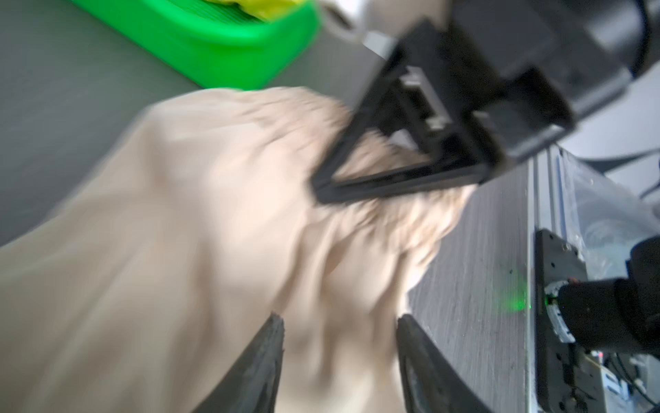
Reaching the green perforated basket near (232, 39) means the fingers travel 7.7 cm to the left, 11.0 cm up and 14.7 cm forward.
